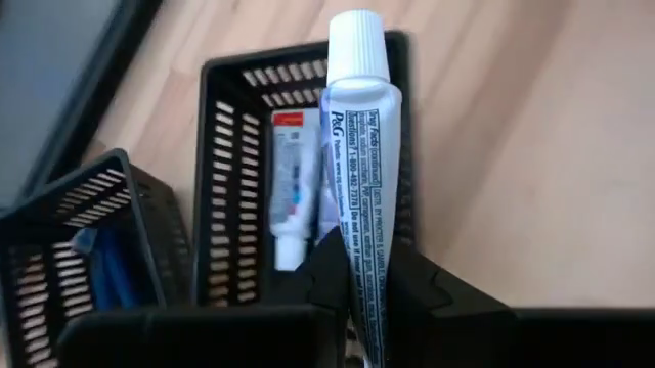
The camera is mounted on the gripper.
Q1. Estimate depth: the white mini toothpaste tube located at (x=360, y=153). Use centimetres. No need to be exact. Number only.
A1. 8

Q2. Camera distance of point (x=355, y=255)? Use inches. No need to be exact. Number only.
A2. 3

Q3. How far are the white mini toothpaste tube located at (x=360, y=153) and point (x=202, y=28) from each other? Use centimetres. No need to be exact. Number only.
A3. 23

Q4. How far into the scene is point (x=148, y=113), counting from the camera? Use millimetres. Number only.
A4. 254

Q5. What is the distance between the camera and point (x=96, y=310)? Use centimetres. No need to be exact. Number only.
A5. 23

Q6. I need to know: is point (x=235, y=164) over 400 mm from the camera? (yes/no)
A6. no

